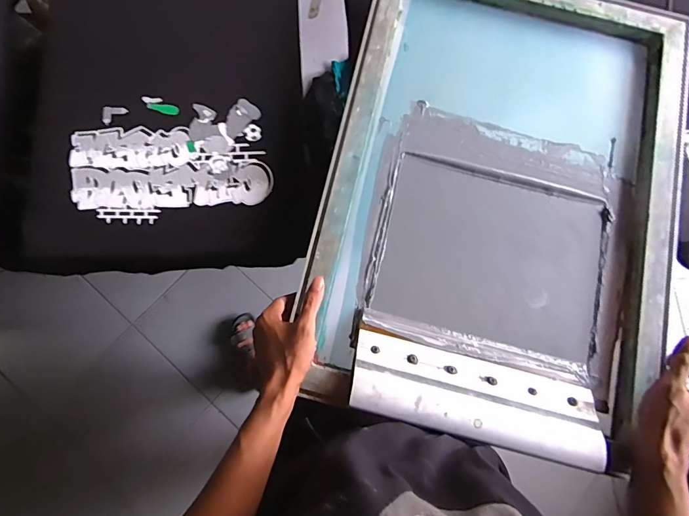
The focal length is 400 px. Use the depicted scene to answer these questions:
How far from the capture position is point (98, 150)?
57.0cm

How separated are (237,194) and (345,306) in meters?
0.23

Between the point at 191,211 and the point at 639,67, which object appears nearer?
the point at 191,211

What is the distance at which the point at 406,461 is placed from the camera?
0.38 m

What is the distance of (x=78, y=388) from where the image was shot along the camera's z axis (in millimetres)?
1605

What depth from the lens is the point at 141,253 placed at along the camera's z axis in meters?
0.58

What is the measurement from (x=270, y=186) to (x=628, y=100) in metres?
0.56

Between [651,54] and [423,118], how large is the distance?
0.38 metres

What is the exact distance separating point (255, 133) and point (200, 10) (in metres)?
0.30

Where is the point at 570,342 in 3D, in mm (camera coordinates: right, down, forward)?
(304, 115, 560)

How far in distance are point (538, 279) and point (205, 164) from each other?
51.2 cm

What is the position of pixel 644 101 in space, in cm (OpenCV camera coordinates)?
(45.2, -23.7, 63.6)

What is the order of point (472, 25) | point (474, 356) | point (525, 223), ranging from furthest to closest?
1. point (472, 25)
2. point (525, 223)
3. point (474, 356)

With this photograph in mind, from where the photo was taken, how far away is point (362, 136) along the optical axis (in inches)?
21.80

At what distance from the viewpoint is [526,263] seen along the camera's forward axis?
580 millimetres

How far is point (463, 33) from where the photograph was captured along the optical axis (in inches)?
25.34

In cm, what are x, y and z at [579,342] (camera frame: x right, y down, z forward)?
(31.4, 11.4, 55.9)

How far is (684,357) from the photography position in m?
0.48

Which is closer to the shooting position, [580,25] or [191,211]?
[191,211]

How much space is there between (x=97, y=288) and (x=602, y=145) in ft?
5.12

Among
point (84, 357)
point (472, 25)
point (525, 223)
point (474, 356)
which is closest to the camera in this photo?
point (474, 356)

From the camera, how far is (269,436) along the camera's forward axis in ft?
1.33

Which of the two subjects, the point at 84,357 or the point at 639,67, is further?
the point at 84,357
